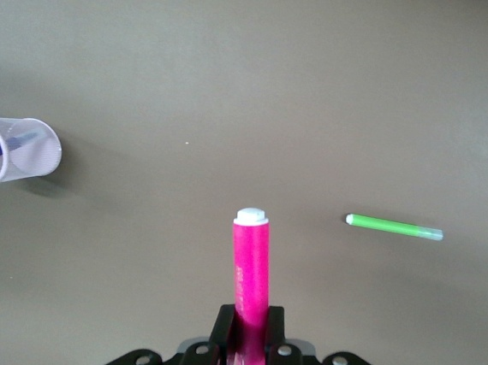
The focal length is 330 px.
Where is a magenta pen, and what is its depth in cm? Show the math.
Location: (252, 221)
Edge pixels: (235, 309), (267, 309)
Span in pixels = 267 - 235 = 32 px
Actual span ≈ 1.4 cm
Depth = focal length * actual span / span in pixels = 330 * 1.4 / 32 = 14.4 cm
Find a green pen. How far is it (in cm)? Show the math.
Location: (354, 220)
Edge pixels: (346, 218), (442, 235)
Span in pixels = sqrt((442 - 346)^2 + (235 - 218)^2) = 97 px
Actual span ≈ 13.7 cm
Depth = focal length * actual span / span in pixels = 330 * 13.7 / 97 = 46.6 cm
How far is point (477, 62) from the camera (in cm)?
41.2
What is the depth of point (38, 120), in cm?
46.3
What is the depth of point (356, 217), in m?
0.459
